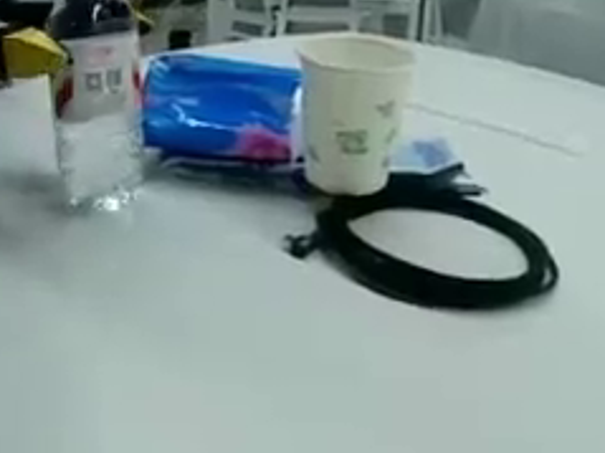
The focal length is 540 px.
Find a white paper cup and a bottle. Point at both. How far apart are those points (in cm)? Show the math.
White paper cup: pixel (358, 77), depth ≈ 27.6 cm
Bottle: pixel (94, 21), depth ≈ 27.7 cm
Offset in the image plane ≈ 16.0 cm
Depth offset = 27.7 - 27.6 = 0.1 cm
Total distance = sqrt(offset in the image plane^2 + depth offset^2) = sqrt(16.0^2 + 0.1^2) = 16.0 cm
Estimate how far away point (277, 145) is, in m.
0.36
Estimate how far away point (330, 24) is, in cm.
289.6
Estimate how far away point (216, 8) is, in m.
3.39
